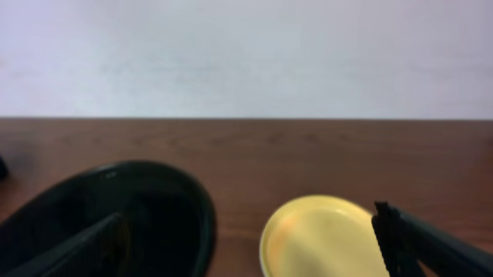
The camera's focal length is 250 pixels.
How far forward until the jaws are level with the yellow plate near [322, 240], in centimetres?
The yellow plate near [322, 240] is 21 cm ahead.
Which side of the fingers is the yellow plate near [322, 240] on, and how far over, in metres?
0.12 m right, roughly.
